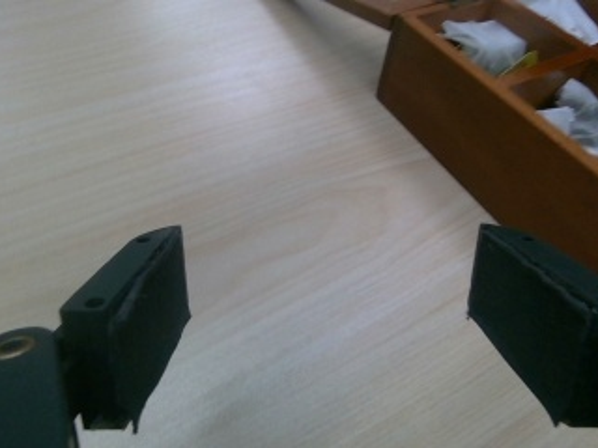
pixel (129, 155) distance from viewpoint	8.0 in
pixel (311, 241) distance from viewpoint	7.1 in
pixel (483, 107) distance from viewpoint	6.9 in
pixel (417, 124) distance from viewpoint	8.6 in
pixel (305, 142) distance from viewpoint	8.5 in
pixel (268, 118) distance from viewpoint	8.9 in
